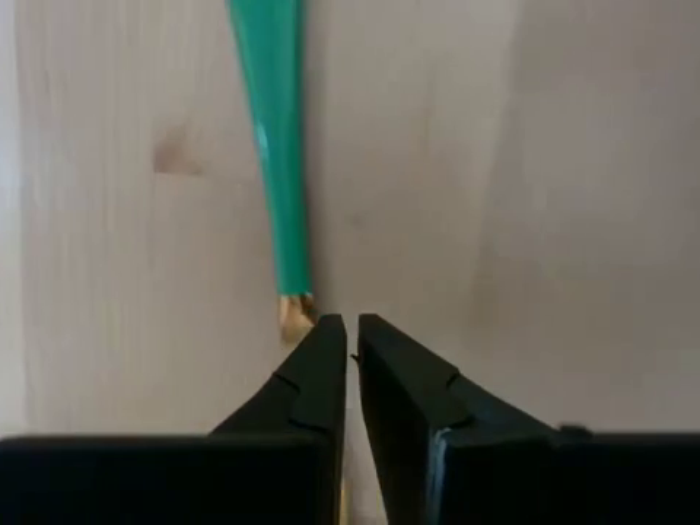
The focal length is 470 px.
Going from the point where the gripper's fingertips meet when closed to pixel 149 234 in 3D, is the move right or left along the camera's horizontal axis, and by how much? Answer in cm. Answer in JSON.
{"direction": "left", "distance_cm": 6.1}

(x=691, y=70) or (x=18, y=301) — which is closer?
(x=691, y=70)

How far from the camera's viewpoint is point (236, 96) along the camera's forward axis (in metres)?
0.13

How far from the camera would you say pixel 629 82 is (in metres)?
0.12

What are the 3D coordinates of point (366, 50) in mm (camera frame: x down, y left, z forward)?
(-55, -4, 122)

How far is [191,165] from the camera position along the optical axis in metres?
0.13

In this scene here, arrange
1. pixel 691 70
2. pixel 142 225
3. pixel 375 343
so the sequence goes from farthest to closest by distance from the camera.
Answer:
pixel 142 225 → pixel 691 70 → pixel 375 343

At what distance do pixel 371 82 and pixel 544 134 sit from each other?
0.148ft

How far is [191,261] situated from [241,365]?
0.04 m

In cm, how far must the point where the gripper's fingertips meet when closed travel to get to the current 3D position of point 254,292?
4.2

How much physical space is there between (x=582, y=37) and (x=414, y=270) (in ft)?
0.23

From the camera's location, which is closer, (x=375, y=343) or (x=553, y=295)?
(x=375, y=343)

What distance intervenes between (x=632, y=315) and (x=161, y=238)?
13.1 cm

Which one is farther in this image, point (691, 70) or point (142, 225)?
point (142, 225)

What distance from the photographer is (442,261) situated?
0.13 m

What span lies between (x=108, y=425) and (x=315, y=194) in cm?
10.7

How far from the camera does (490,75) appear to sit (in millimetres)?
120

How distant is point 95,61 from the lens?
13.1 cm

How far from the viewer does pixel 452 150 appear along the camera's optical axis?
0.408 feet

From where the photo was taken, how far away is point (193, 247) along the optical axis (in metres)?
0.14

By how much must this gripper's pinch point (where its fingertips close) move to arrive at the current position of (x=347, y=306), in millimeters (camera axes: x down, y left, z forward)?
(-5, 1, 26)

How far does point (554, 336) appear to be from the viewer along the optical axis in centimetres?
13.0

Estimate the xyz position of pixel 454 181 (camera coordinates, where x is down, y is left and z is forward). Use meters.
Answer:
(-0.021, -0.027, 0.126)

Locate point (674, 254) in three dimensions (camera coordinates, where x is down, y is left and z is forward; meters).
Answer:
(-0.002, -0.079, 0.123)

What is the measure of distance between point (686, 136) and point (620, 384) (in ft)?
0.21

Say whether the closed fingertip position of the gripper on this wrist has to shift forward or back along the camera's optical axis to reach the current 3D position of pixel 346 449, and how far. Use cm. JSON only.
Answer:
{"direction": "forward", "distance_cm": 3.4}

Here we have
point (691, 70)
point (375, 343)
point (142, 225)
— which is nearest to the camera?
point (375, 343)
